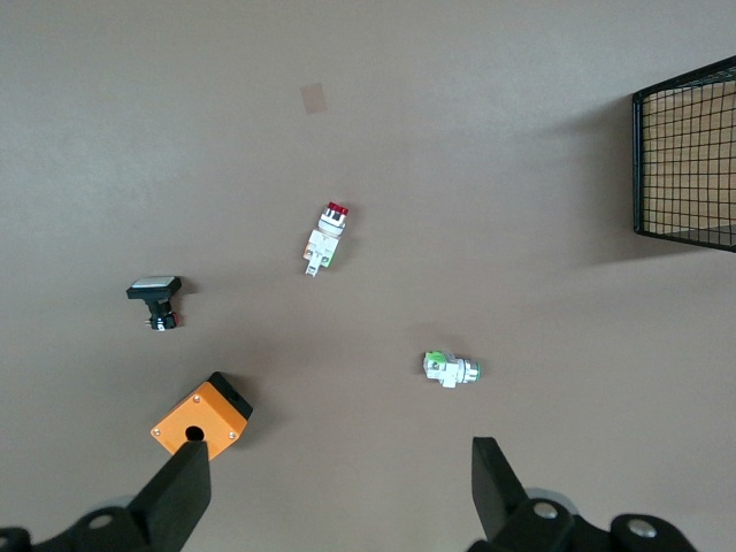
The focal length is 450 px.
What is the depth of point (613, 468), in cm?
58.3
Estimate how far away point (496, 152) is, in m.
0.493
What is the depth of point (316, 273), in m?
0.524
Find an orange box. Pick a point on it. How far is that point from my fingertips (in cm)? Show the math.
Where the fingertips would meet: at (343, 449), depth ≈ 16.4 cm
Orange box: at (213, 414), depth ≈ 49.6 cm
Forward = object depth - fingertip depth = 49.6 - 16.4 = 33.2 cm
Right of the fingertips ≈ -16.6 cm
Down from the fingertips ≈ 8.7 cm
Straight-line distance = √(forward² + right² + down²) = √(33.2² + (-16.6)² + 8.7²) = 38.1 cm
